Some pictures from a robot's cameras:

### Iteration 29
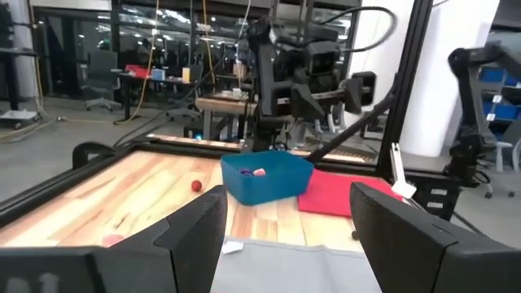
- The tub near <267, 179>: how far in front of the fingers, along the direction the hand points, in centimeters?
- 38.2 centimeters

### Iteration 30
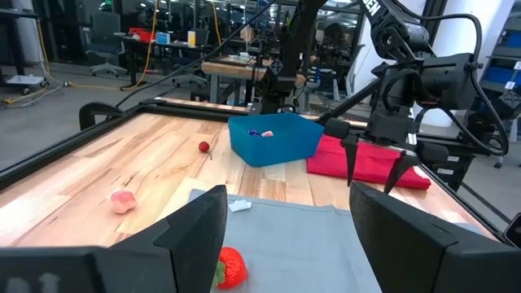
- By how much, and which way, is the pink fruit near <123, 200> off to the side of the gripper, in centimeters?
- left: 19.8 centimeters
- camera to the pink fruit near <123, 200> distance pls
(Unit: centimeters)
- 35.0 centimeters

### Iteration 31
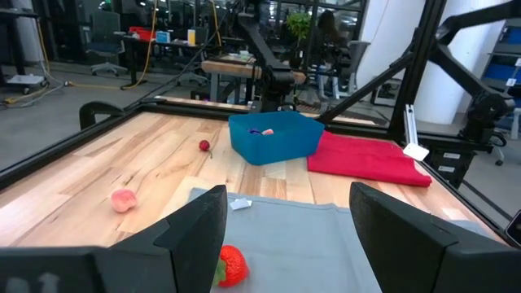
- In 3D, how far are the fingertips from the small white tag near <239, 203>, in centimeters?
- 29.5 centimeters
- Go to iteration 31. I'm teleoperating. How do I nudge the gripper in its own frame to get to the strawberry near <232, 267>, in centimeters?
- left: 4.1 centimeters, then down: 14.1 centimeters, then forward: 10.5 centimeters

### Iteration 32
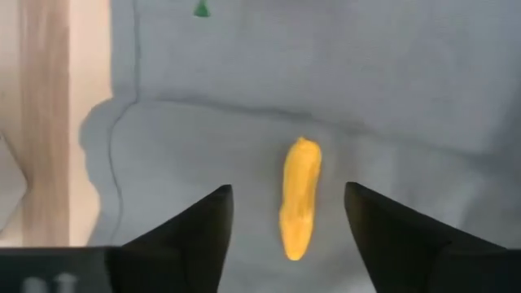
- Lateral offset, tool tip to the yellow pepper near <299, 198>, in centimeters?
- right: 0.6 centimeters

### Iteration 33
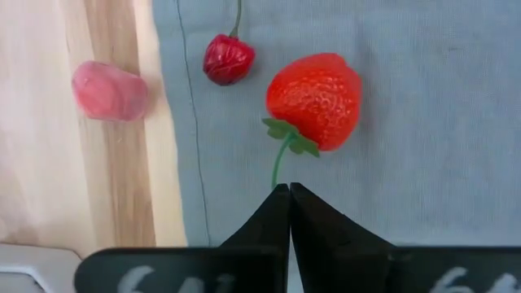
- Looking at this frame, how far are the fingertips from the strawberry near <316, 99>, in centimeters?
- 4.1 centimeters
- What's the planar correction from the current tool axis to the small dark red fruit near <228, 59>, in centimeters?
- left: 2.5 centimeters, then up: 5.3 centimeters

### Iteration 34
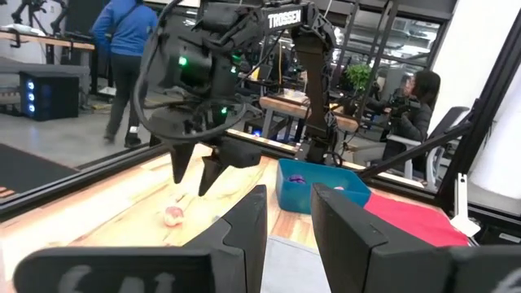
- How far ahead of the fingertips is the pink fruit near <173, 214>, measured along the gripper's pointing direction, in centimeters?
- 25.8 centimeters
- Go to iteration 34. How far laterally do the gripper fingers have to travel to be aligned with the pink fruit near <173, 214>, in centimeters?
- left: 15.2 centimeters
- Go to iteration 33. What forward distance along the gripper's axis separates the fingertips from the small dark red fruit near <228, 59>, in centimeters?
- 2.0 centimeters
